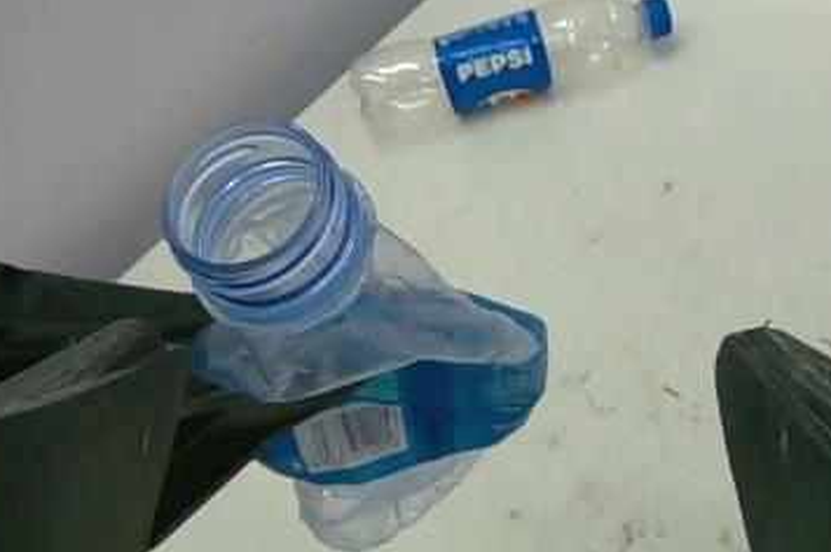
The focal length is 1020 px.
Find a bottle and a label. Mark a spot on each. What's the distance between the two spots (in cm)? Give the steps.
Bottle: at (565, 43), depth ≈ 72.6 cm
Label: at (490, 54), depth ≈ 71.9 cm
Gap in the image plane ≈ 5.4 cm
Depth gap = 72.6 − 71.9 = 0.7 cm
Straight-line distance = √(gap in the image plane² + depth gap²) = √(5.4² + 0.7²) = 5.4 cm
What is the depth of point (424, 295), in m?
0.197
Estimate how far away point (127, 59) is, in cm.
73.0
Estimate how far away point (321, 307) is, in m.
0.169
